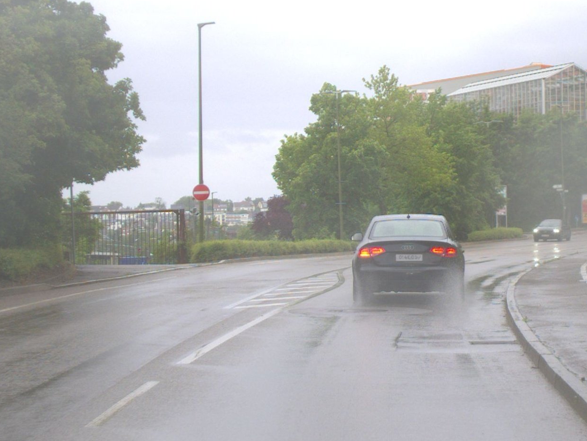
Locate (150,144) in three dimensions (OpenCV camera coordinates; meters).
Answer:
(-3.32, -1.74, 37.90)

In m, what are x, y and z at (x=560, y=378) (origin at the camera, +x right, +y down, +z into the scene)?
(2.25, 1.32, 13.68)

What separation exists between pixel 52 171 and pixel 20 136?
258 inches

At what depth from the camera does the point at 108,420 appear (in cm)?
1113

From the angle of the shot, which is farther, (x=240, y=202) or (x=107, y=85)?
(x=240, y=202)

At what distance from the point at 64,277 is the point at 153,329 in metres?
13.3

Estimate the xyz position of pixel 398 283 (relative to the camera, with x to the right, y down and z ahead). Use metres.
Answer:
(1.58, 0.94, 24.46)

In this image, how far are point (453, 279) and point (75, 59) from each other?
46.5 feet

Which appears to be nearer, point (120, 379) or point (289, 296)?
point (120, 379)

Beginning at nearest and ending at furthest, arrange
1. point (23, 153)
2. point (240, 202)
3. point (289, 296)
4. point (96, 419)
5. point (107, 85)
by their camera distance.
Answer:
point (96, 419) < point (289, 296) < point (23, 153) < point (107, 85) < point (240, 202)

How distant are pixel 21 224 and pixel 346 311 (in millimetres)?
14288

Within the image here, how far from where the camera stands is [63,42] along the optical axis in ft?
117

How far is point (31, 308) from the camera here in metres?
24.0

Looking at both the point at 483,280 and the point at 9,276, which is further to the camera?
the point at 9,276

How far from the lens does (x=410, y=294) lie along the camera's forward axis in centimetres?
2449

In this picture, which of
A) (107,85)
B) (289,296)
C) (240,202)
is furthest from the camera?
(240,202)

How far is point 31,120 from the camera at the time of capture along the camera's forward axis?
29.7 metres

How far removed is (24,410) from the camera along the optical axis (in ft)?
38.3

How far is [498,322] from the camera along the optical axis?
819 inches

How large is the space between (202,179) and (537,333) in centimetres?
3933

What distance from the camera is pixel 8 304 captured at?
25.1m

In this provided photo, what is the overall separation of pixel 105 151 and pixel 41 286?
23.6 ft

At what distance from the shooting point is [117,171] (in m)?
35.6
